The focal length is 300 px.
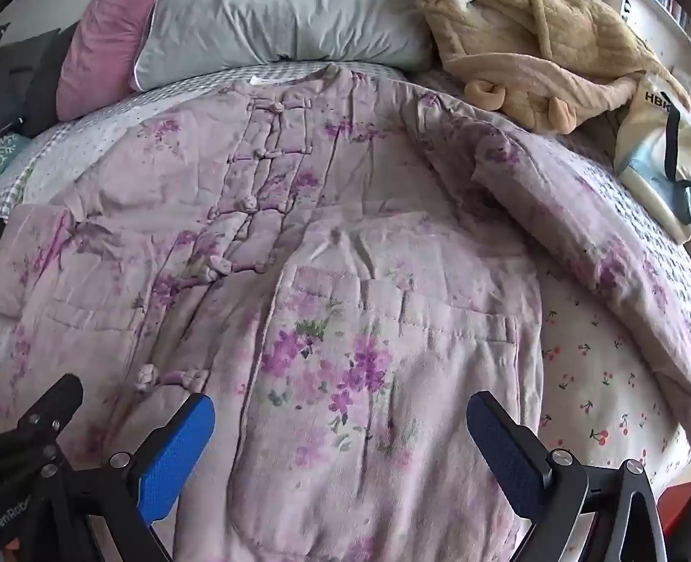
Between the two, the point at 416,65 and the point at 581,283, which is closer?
the point at 581,283

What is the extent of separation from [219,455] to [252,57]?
34.78 inches

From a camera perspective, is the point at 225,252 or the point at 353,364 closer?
the point at 353,364

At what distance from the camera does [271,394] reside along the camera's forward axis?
5.62 inches

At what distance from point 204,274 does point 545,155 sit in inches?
14.08

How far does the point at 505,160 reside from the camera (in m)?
0.24

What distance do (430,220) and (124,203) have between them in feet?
1.32

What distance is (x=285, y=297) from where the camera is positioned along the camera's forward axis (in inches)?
6.94

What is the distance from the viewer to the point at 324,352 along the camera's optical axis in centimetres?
16.3

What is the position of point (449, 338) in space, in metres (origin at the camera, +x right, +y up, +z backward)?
(0.069, -0.037, -0.187)

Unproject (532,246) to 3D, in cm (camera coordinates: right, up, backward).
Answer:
(18.4, 3.7, -25.7)

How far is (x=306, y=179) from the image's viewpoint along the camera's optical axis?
0.35 meters

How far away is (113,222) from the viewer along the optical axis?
12.08 inches

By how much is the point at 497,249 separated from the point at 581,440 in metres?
0.18

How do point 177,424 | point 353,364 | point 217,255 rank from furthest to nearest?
point 217,255, point 353,364, point 177,424

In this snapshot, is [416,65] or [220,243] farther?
[416,65]

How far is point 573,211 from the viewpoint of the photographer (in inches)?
8.37

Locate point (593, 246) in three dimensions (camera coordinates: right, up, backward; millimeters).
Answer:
(214, 35, -195)

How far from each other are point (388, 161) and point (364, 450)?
13.11 inches

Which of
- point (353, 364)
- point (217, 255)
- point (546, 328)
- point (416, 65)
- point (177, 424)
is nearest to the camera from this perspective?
point (177, 424)

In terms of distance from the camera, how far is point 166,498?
60 mm

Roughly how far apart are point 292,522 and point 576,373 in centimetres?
22.3

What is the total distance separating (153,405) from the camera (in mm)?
132
